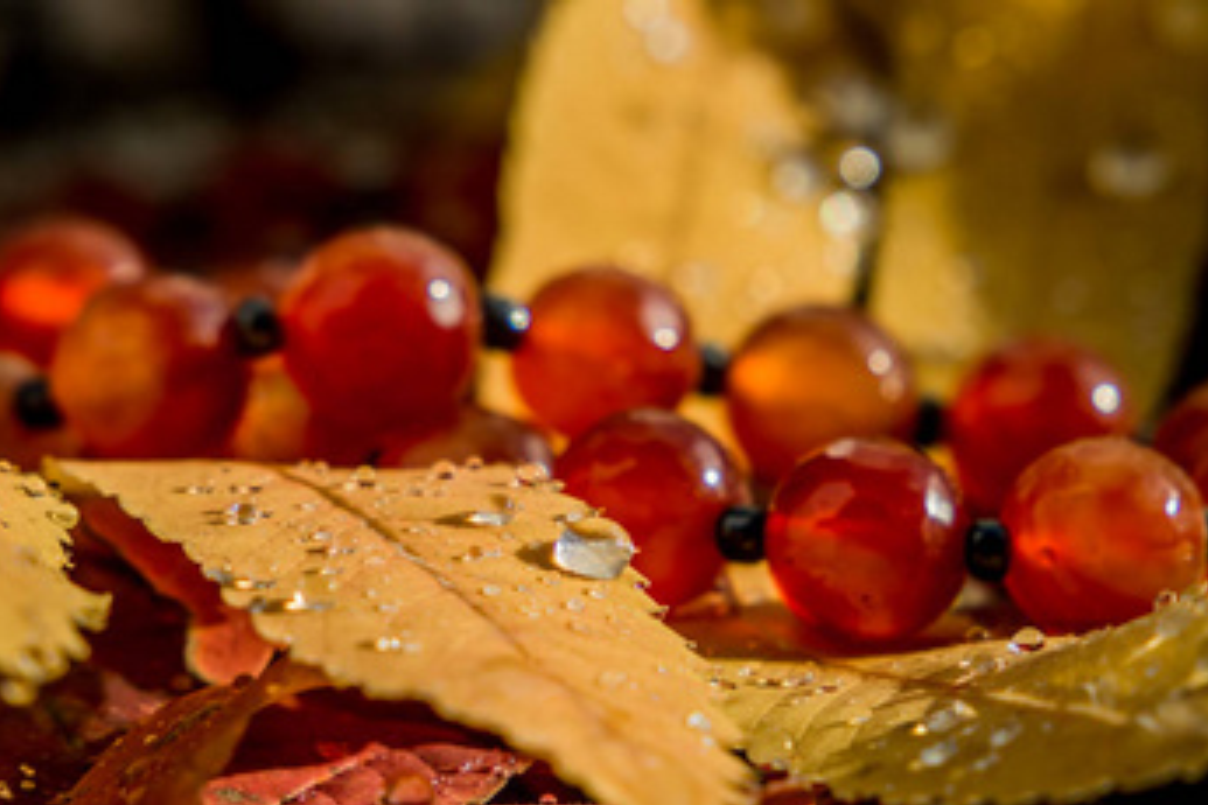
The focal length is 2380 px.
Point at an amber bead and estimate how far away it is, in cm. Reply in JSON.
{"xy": [383, 330], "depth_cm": 13.1}
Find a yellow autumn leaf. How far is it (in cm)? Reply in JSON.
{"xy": [463, 617], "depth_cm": 9.6}
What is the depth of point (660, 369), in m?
0.139
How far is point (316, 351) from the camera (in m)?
0.133
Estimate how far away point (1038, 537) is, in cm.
11.8
